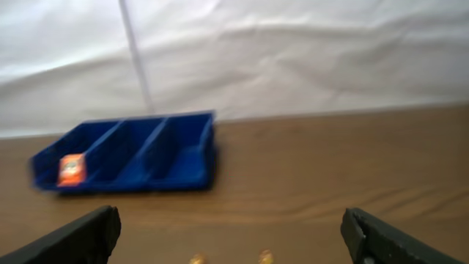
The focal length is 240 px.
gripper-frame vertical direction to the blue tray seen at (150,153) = down
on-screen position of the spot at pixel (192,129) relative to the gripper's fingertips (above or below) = above
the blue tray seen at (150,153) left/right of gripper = left
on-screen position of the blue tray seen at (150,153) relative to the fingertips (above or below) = above
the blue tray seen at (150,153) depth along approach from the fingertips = 25.5cm
